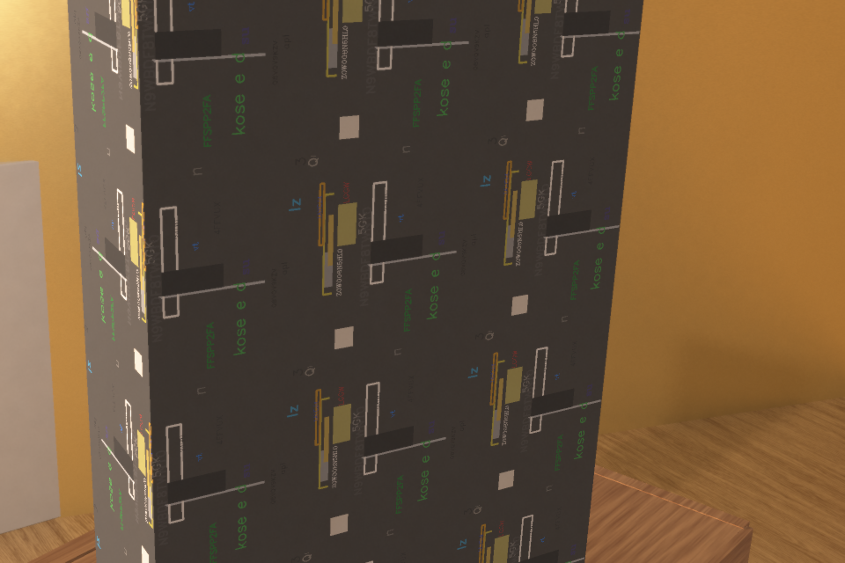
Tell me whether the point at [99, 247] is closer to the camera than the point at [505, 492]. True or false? true
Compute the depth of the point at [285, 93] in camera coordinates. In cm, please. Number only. 35.4
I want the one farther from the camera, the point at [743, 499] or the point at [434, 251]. point at [743, 499]
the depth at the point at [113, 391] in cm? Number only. 39.4
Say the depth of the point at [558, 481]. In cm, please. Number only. 46.2
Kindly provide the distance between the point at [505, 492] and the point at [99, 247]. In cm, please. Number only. 16.7
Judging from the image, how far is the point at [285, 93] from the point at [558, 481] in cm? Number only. 18.8
